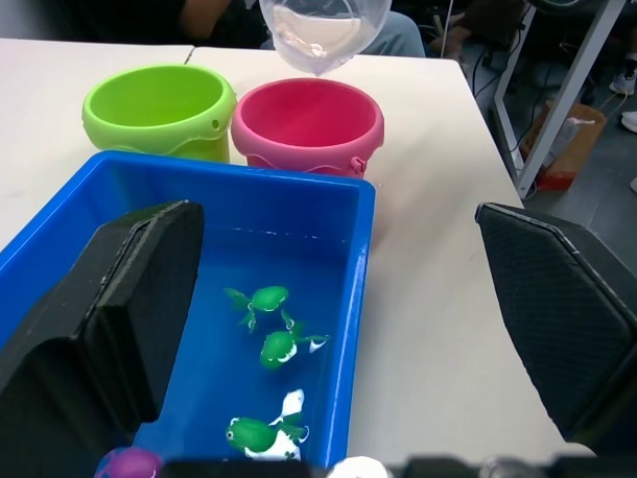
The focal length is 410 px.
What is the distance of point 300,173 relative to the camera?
0.910ft

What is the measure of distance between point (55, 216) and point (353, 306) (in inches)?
7.23

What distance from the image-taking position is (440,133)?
48.9 centimetres

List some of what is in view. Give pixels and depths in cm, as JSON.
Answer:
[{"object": "fish", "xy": [267, 300], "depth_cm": 26.2}]

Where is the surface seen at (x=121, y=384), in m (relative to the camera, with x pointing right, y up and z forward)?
(-0.031, -0.023, 0.064)

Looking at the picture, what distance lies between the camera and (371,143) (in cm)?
29.2

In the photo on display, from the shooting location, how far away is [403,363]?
10.18 inches

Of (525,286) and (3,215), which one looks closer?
(525,286)

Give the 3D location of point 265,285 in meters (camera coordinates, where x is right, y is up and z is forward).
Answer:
(-0.037, -0.033, 0.293)

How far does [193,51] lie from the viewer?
0.626 metres

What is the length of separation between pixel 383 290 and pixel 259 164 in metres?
0.128

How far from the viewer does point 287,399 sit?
0.231 m

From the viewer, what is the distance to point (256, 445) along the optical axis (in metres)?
0.200

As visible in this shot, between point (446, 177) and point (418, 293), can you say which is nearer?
point (418, 293)

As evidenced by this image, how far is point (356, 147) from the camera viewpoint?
0.931 feet

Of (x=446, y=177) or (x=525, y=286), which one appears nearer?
(x=525, y=286)

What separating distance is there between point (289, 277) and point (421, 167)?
0.212m

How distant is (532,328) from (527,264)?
1.2cm
